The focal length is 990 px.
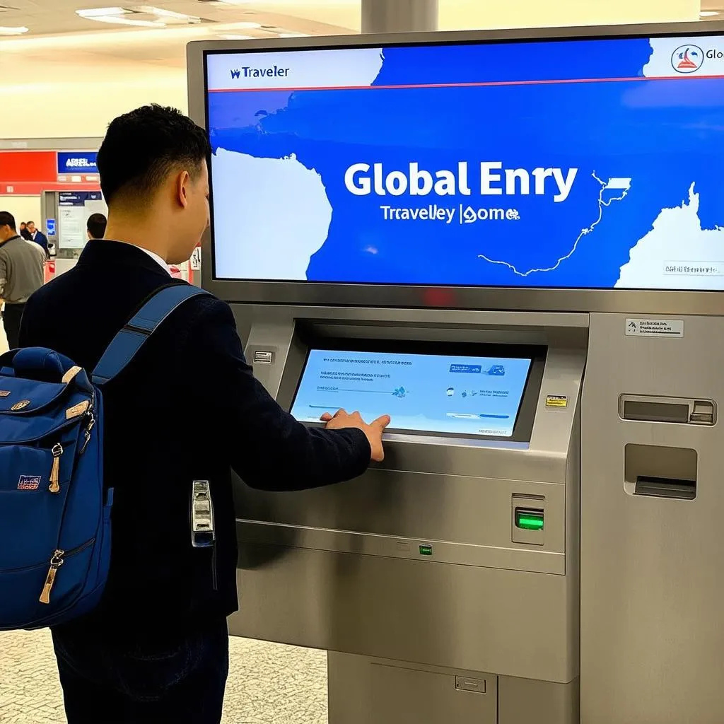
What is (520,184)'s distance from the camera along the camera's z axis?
7.11 ft

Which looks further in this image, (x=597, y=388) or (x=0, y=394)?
(x=597, y=388)

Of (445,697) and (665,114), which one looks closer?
(665,114)

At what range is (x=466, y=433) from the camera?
2.17 metres

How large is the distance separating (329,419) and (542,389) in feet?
1.56

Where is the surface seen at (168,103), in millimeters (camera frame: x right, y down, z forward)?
(-2464, -3293, 12617)

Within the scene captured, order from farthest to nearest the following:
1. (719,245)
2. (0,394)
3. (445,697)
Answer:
(445,697)
(719,245)
(0,394)

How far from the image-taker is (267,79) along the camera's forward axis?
2.32 metres

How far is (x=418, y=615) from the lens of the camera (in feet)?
7.36

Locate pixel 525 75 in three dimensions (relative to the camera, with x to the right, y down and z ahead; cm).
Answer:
(35, -62, 213)

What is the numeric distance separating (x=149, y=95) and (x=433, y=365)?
11.9m

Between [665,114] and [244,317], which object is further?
[244,317]

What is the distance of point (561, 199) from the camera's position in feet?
7.02

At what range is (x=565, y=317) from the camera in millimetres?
2150

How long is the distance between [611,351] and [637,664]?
686 mm

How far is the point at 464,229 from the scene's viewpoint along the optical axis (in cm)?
222

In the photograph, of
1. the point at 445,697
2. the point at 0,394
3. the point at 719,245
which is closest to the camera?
the point at 0,394

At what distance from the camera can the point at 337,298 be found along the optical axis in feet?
7.68

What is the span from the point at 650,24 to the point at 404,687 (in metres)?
1.63

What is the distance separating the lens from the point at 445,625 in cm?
222

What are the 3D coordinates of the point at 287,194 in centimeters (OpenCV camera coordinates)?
(-18, -40, 235)

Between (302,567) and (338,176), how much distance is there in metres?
0.92

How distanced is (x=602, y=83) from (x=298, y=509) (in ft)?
3.81
